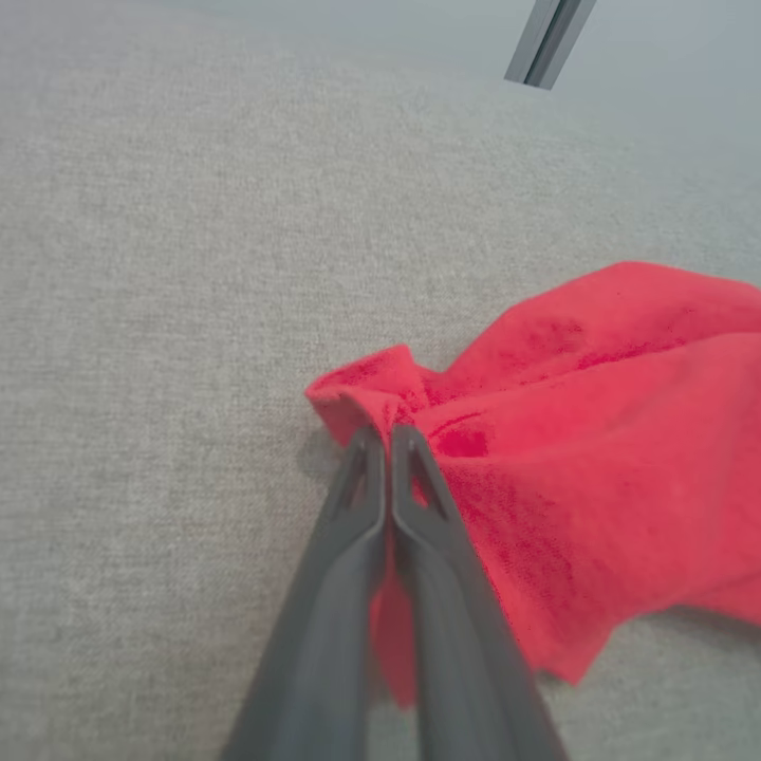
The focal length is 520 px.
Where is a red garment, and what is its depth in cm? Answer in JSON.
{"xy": [690, 450], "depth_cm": 11.3}
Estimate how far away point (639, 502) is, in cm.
10.5
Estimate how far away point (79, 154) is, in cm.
17.1
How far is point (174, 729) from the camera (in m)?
0.097
